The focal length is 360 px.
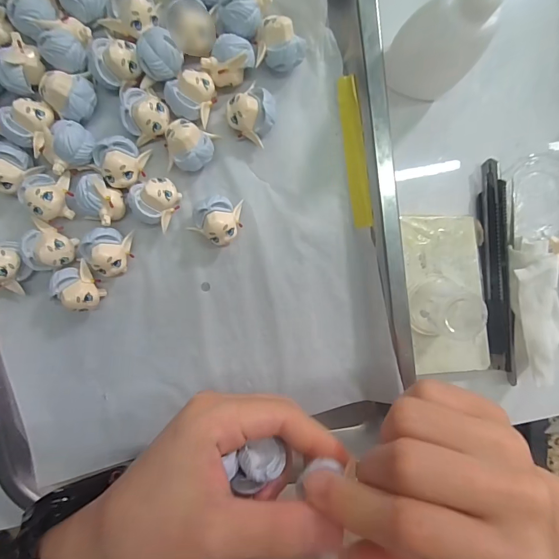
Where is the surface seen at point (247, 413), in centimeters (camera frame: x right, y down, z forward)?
(-1.4, 6.0, 16.0)

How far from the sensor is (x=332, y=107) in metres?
0.223

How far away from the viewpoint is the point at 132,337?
0.231 meters

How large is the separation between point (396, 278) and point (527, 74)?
0.156 metres

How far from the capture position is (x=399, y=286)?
216mm

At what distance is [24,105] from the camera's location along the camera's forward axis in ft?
0.636

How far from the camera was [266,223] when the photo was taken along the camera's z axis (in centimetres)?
22.5

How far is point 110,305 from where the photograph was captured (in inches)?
8.99

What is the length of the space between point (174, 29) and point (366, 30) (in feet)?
0.352

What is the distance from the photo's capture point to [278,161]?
0.734ft

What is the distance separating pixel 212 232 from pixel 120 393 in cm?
12.2

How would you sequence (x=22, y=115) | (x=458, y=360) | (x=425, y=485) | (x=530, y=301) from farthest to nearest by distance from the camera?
(x=458, y=360)
(x=530, y=301)
(x=22, y=115)
(x=425, y=485)

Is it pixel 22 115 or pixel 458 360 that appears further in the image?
pixel 458 360

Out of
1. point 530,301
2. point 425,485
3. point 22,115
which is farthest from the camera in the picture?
point 530,301

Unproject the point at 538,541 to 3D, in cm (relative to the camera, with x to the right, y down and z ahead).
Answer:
(8.4, 8.5, 11.7)

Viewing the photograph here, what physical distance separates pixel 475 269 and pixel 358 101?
0.127m

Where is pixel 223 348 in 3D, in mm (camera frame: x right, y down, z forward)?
(-37, 45, 234)

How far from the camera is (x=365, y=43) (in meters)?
0.201

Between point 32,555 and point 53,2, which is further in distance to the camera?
point 53,2

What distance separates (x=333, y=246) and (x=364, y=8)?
0.135 metres

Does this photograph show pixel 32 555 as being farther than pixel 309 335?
No

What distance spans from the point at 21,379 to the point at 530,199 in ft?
1.131

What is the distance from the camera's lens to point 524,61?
0.226 m
